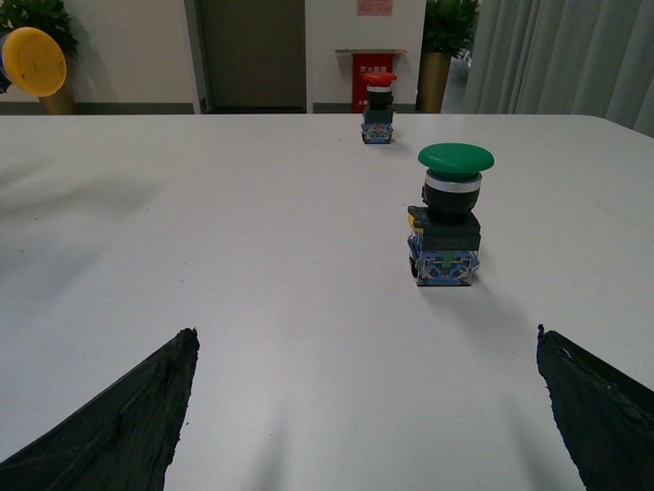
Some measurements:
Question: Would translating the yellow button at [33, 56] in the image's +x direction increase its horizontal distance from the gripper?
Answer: no

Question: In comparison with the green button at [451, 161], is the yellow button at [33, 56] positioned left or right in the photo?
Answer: left

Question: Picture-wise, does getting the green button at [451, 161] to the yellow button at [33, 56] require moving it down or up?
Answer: up

